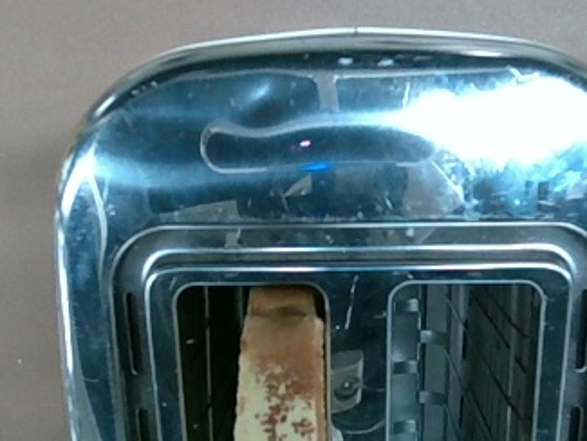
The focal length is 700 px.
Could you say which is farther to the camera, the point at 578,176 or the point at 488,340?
the point at 488,340

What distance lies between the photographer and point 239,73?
0.534 ft

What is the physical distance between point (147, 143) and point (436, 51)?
2.72 inches

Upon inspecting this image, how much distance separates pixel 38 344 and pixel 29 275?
37mm

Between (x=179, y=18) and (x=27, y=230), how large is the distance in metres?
0.128

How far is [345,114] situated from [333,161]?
0.011 meters

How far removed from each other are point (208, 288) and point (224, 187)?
33 mm

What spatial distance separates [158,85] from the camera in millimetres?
165

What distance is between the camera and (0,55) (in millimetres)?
341

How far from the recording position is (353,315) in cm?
17.0

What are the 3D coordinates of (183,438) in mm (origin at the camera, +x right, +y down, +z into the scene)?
(-29, 57, 180)

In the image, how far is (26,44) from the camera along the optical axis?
1.113ft

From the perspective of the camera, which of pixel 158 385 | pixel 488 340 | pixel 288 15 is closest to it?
pixel 158 385

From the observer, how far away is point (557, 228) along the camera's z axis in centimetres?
16.0

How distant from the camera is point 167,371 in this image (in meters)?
0.177

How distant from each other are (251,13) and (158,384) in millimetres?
205

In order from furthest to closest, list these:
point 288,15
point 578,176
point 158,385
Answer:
point 288,15, point 158,385, point 578,176

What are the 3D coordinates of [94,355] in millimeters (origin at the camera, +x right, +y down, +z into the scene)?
(-50, 34, 175)

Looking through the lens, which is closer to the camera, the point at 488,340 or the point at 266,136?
the point at 266,136

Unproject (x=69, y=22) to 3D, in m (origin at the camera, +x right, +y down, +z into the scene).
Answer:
(-0.103, -0.091, 0.336)

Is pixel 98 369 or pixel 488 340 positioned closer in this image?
pixel 98 369

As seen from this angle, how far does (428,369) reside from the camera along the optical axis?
1.083ft

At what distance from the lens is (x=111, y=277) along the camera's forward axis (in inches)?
6.70
